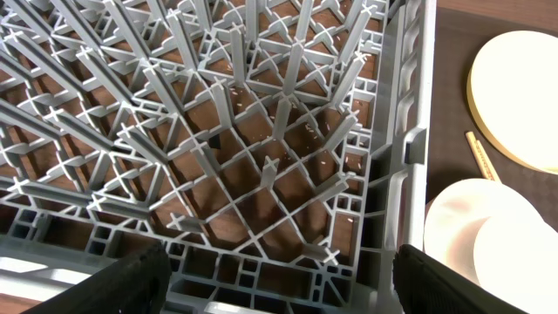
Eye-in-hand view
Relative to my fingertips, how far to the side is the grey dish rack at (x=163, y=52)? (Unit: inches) Left 5.2 in.
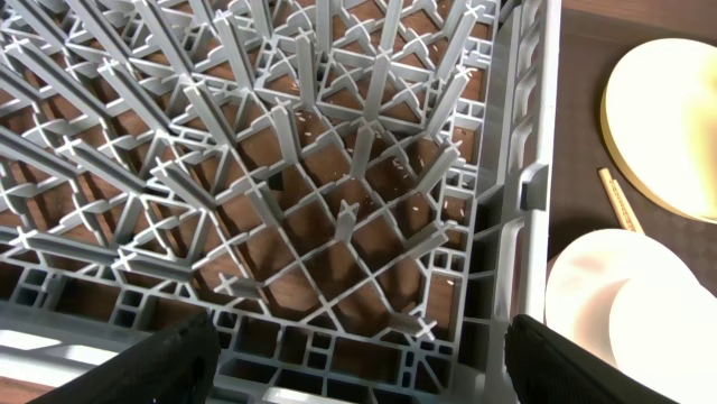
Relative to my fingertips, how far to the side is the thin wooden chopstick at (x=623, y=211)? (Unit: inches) Right 8.8 in.
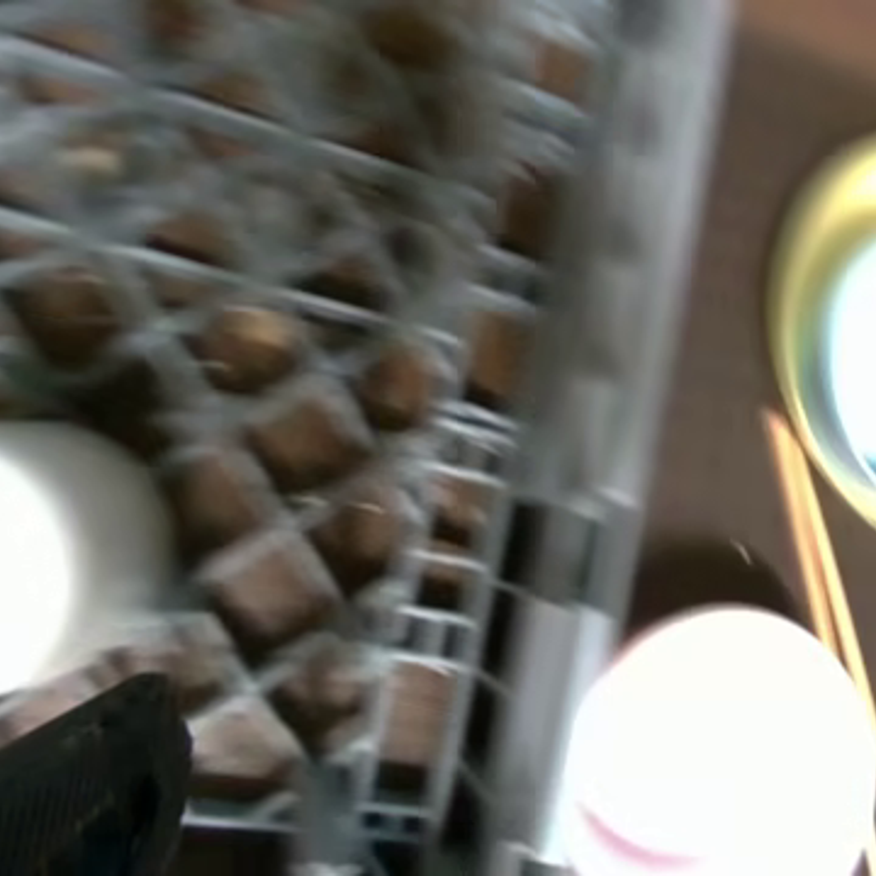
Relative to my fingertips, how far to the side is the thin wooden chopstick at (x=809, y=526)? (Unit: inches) Right 4.5 in.
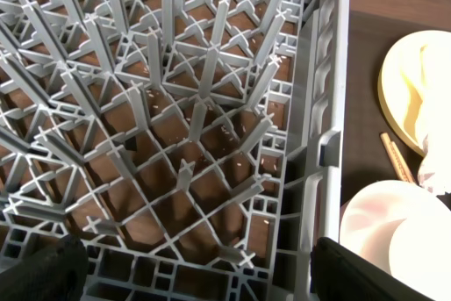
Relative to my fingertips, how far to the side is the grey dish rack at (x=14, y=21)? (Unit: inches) Left 8.4 in.
